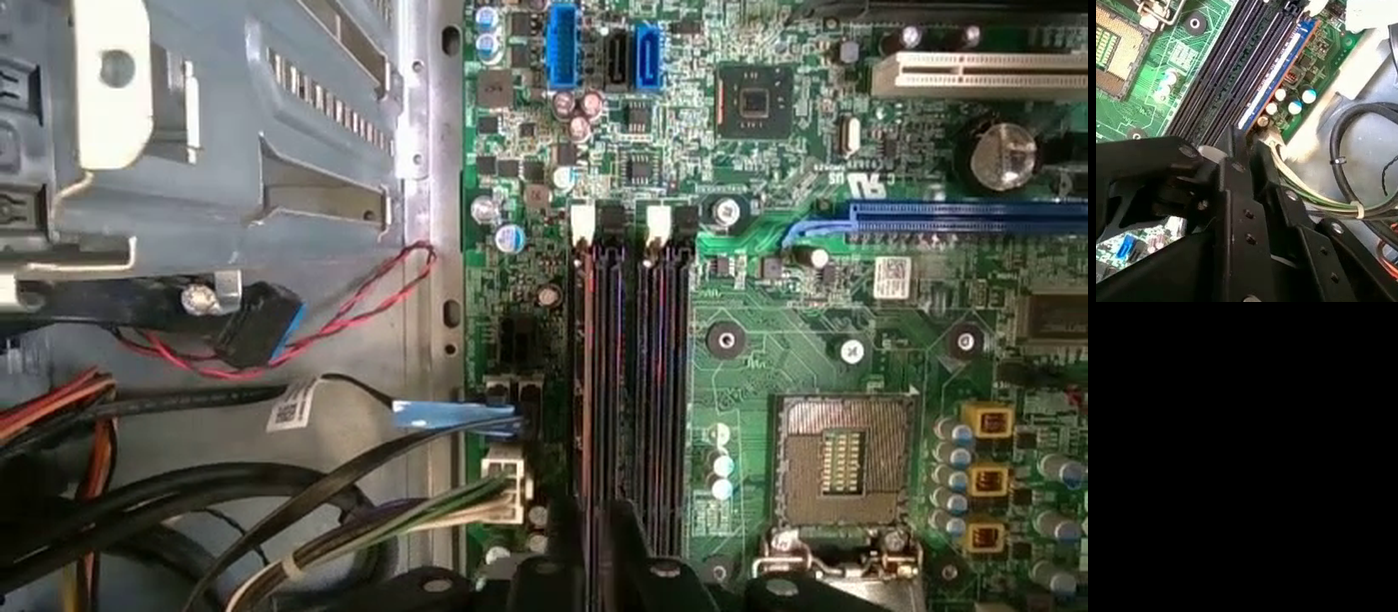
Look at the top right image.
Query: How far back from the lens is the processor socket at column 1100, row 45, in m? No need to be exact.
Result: Somewhere near 0.18 m.
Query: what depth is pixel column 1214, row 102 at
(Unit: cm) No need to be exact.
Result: 19 cm or so.
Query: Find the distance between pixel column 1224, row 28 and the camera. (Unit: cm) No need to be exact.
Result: 17 cm or so.
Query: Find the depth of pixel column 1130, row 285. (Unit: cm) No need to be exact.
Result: The depth is 6 cm.
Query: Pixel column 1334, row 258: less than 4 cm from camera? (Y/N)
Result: N
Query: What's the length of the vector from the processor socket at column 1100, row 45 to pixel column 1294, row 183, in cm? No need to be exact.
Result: About 13 cm apart.
